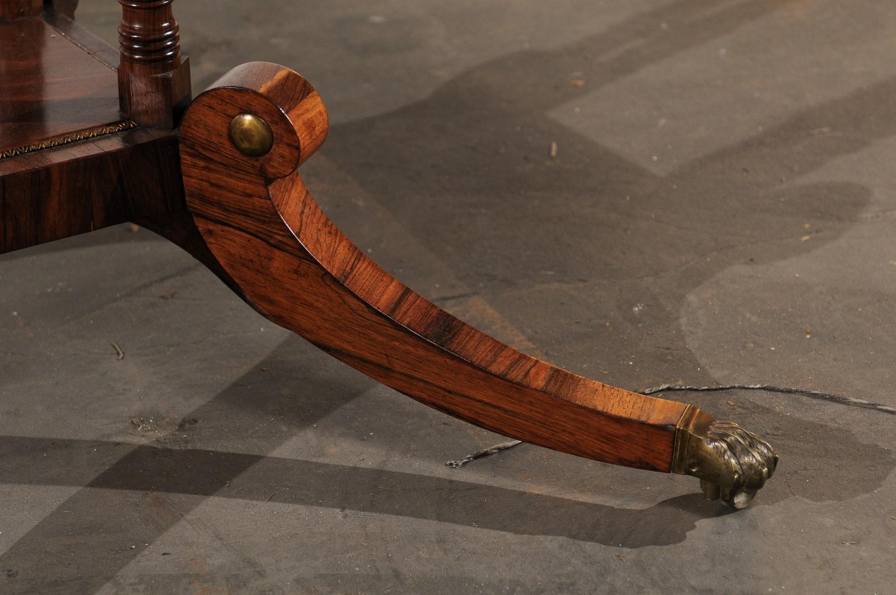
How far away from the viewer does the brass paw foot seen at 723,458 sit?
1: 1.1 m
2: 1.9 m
1
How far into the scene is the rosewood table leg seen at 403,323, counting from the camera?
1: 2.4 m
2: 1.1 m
2
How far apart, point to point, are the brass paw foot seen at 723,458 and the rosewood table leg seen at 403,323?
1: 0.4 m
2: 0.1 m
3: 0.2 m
3
